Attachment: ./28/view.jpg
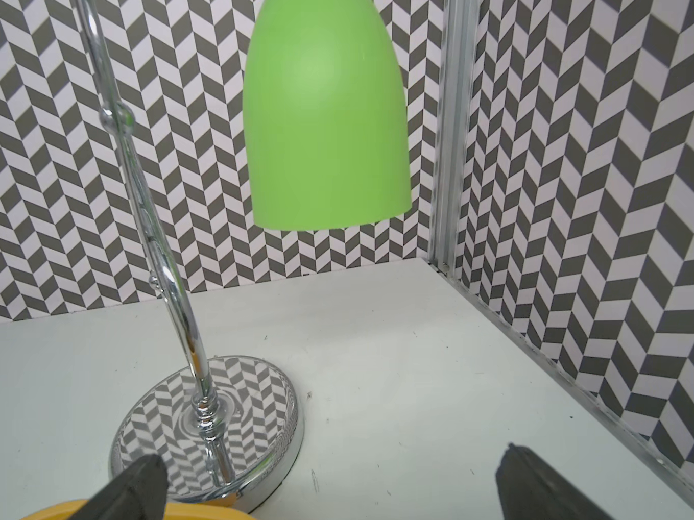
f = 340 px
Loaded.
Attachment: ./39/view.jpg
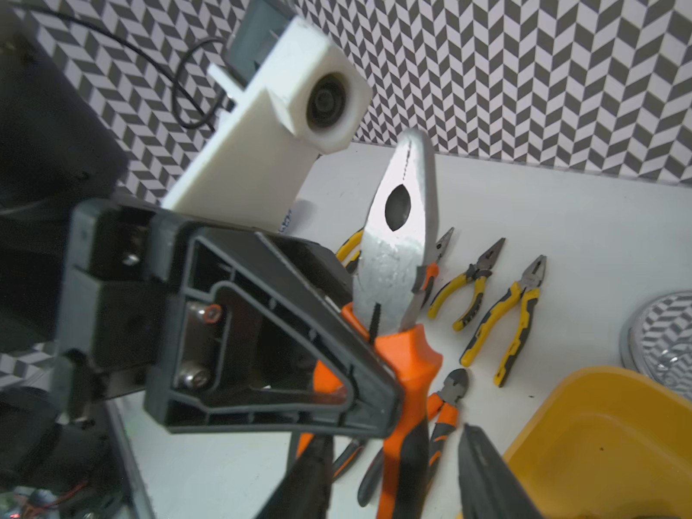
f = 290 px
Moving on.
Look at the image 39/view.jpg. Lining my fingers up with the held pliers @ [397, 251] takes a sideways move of 0.5 cm to the right.
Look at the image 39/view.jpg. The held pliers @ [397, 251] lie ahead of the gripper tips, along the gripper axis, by 1.6 cm.
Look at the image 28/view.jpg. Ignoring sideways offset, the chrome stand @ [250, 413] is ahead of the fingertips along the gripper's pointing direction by 12.3 cm.
